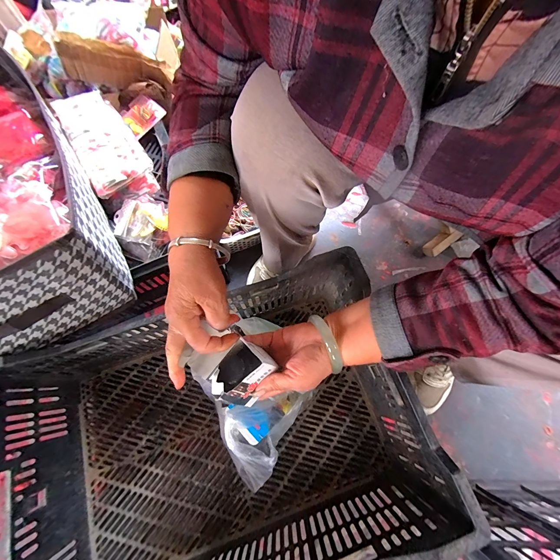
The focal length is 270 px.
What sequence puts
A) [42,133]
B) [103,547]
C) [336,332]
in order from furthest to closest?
[103,547] → [42,133] → [336,332]

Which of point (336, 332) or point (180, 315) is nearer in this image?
point (180, 315)

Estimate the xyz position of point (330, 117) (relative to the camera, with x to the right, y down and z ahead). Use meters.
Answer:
(0.036, -0.116, 0.195)

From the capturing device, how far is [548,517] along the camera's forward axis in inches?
16.72

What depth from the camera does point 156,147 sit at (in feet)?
1.881

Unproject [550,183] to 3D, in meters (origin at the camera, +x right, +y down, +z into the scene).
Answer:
(0.163, -0.058, 0.163)

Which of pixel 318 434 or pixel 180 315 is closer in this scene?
pixel 180 315

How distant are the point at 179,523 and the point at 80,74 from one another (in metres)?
0.890

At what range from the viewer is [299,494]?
50.9cm

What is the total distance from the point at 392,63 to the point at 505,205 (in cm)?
13.2

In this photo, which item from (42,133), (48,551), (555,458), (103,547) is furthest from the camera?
(555,458)

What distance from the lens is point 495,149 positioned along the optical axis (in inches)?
6.14

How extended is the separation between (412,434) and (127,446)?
52.2cm

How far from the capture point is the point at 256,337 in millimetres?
355

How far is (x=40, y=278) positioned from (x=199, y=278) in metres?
0.212

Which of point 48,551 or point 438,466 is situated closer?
point 438,466

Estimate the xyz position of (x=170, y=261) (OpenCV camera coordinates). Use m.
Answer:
(-0.109, -0.018, 0.270)

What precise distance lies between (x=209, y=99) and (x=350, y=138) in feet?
0.565

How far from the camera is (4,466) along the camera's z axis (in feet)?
1.274

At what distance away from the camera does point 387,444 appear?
53.9cm

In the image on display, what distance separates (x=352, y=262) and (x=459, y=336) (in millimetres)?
190

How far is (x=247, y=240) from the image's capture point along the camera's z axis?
64.2 cm

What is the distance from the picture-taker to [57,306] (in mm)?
374
